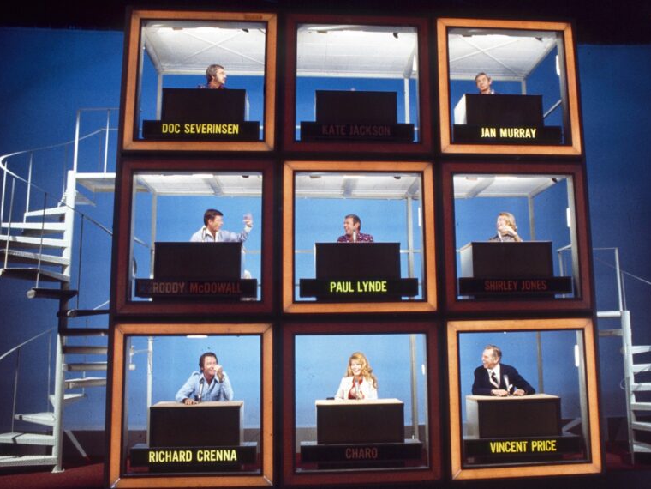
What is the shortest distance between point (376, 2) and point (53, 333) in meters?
5.46

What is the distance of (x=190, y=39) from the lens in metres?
5.41

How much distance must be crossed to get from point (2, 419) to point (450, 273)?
5565mm

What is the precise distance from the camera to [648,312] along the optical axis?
726 cm

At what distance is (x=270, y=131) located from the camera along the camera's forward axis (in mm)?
4903

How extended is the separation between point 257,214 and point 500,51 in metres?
3.38

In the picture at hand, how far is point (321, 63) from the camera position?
5.95m

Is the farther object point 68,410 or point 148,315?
point 68,410

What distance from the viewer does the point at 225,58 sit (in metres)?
5.79

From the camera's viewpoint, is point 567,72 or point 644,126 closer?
point 567,72

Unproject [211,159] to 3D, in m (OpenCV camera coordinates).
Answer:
(-0.95, -0.70, 4.86)

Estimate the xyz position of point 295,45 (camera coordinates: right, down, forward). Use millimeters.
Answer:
(-261, -1712, 5052)

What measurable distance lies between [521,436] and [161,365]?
168 inches

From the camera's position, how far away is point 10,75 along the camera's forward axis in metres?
7.45

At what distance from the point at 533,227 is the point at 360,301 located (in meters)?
2.29

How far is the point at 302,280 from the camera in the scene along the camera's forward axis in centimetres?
478

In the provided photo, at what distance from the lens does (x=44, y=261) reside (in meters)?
5.80

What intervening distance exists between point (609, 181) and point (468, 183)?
8.98 feet

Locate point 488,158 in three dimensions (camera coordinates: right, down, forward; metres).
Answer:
(1.41, -0.74, 5.01)

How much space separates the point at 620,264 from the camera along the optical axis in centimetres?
732

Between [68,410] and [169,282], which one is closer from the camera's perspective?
[169,282]
